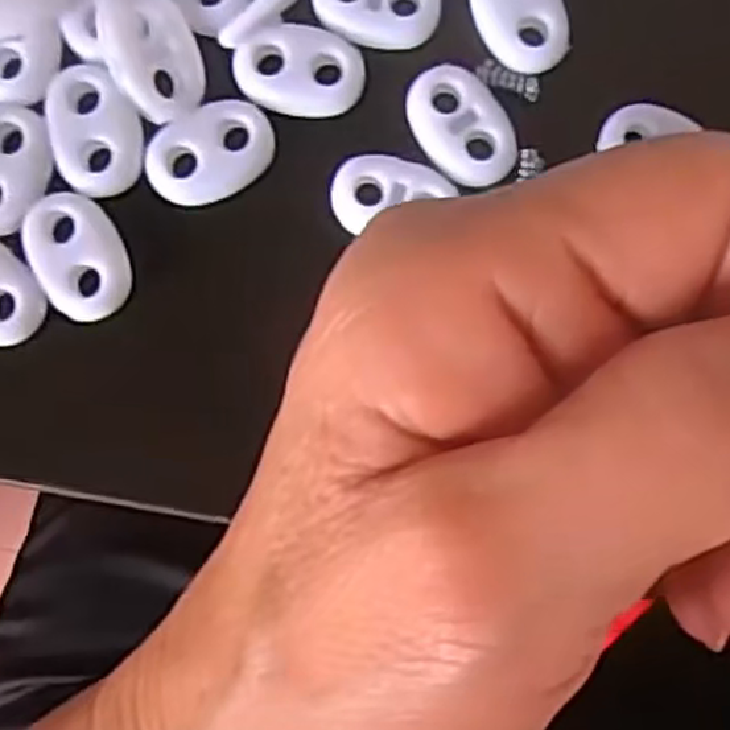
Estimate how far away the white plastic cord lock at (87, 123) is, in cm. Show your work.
Edges: (92, 64), (92, 198)
Real size: about 2.3 cm
Apparent size = 198 - 64 = 134 px
Focal length: about 1000 px
Distance = focal length * real size / apparent size = 1000 * 2.3 / 134 = 17.2 cm
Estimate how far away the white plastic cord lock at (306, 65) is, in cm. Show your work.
Edges: (232, 72), (365, 72)
Real size: about 2.4 cm
Apparent size = 365 - 232 = 133 px
Distance = focal length * real size / apparent size = 1000 * 2.4 / 133 = 18.0 cm
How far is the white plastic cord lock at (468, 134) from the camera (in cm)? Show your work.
Edges: (422, 73), (501, 181)
Real size: about 2.4 cm
Apparent size = sqrt((501 - 422)^2 + (181 - 73)^2) = 134 px
Distance = focal length * real size / apparent size = 1000 * 2.4 / 134 = 17.9 cm
